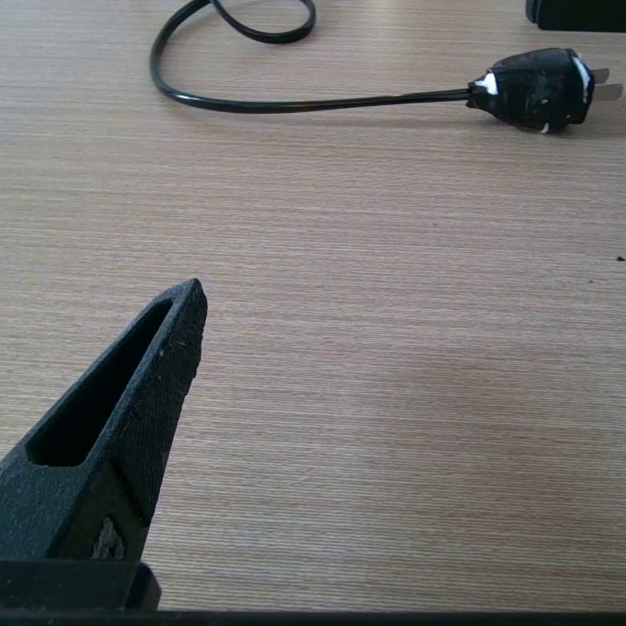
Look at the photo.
**Not the length, the width: how wide is the plug at [537, 89]? I need it in cm.**
3.2 centimetres

